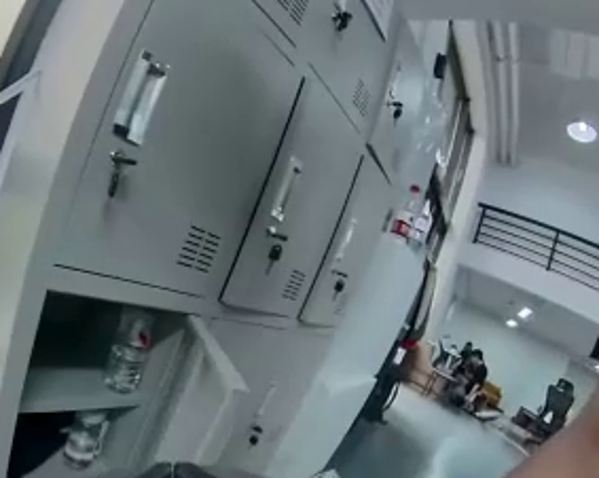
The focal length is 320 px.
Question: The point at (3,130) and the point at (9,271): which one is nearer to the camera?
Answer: the point at (9,271)

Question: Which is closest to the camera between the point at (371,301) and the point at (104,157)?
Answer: the point at (104,157)

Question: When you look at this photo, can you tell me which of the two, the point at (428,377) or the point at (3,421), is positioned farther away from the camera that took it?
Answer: the point at (428,377)

